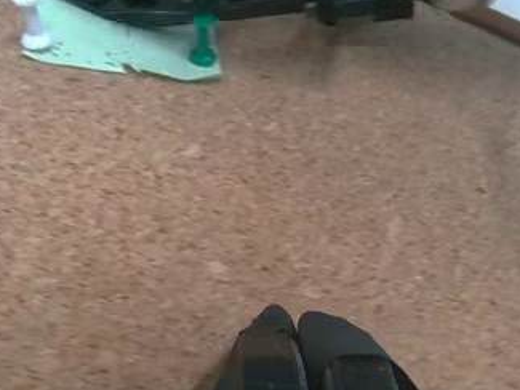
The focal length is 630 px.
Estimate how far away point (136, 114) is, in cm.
14.7
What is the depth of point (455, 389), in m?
0.114
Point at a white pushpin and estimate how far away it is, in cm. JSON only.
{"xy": [37, 37], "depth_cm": 15.3}
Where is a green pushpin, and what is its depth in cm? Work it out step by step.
Position in the image: (204, 56)
Endpoints: (203, 13), (203, 66)
Size in pixels = 66 - 13 = 53 px
Actual size ≈ 1.5 cm
Distance from the camera = focal length · actual size / size in pixels = 630 · 1.5 / 53 = 17.8 cm
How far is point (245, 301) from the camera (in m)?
0.116
